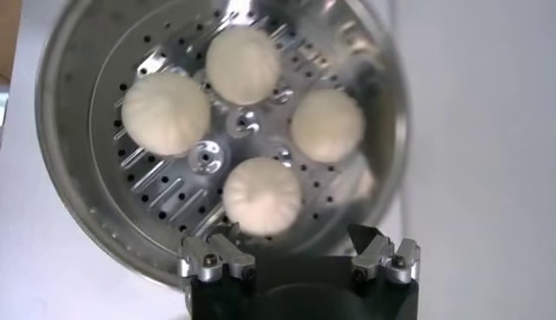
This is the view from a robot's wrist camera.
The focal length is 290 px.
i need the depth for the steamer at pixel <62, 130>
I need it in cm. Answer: That's 20.4 cm.
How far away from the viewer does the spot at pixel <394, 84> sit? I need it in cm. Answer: 27.0 cm, roughly.
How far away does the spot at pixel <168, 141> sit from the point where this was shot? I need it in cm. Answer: The camera is 25.0 cm from the spot at pixel <168, 141>.
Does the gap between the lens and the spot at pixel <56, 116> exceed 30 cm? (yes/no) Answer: no
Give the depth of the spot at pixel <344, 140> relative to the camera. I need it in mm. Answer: It's roughly 283 mm from the lens.
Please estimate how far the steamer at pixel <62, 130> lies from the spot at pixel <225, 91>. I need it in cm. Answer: Approximately 13.6 cm.
